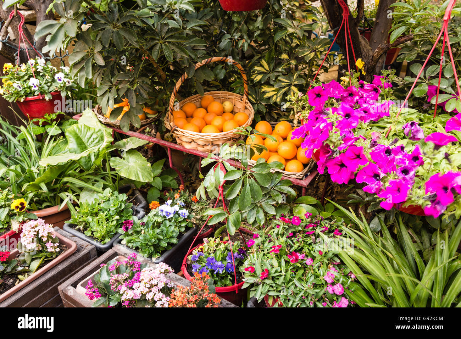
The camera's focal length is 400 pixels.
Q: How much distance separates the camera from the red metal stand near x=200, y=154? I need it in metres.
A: The red metal stand near x=200, y=154 sits about 1.601 m away.
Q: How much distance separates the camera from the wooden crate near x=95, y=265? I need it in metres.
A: The wooden crate near x=95, y=265 sits about 1.518 m away.
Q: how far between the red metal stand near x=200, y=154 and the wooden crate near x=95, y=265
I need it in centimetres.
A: Estimated: 59.1 cm.
